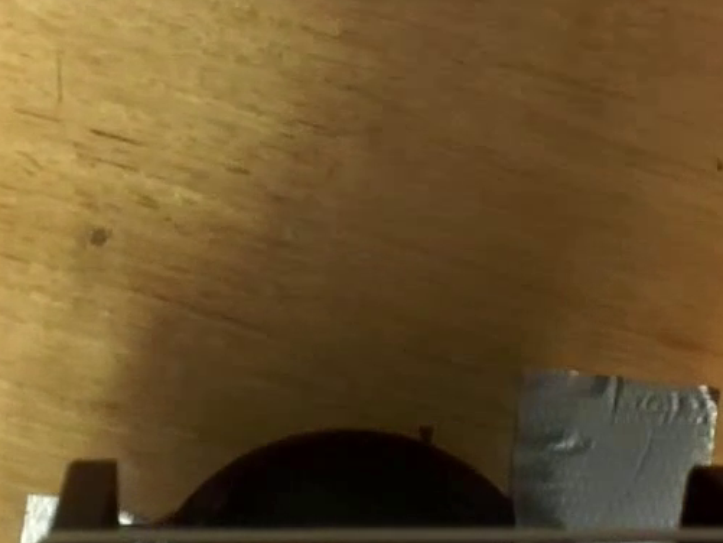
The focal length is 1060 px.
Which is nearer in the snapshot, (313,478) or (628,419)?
(313,478)

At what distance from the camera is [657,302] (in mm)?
271

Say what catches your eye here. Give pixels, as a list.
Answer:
- pale rubber band (357, 537)

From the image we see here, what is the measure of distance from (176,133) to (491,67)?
76 mm

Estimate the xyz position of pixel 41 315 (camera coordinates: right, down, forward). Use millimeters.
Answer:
(-77, 10, 247)

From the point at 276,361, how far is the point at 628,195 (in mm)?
93

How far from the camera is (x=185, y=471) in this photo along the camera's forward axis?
254mm

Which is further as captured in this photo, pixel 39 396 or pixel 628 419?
pixel 628 419

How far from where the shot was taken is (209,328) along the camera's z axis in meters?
0.254

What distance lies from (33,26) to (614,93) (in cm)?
13.9

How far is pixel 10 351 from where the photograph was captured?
0.247 metres

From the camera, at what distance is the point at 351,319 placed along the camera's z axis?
25.9 centimetres

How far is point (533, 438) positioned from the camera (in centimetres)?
26.6

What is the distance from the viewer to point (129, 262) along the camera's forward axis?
251 millimetres

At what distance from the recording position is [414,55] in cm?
26.0

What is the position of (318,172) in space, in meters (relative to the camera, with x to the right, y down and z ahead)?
(-0.011, -0.024, 0.257)

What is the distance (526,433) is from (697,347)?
1.83 inches

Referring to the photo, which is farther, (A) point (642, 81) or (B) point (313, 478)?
(A) point (642, 81)
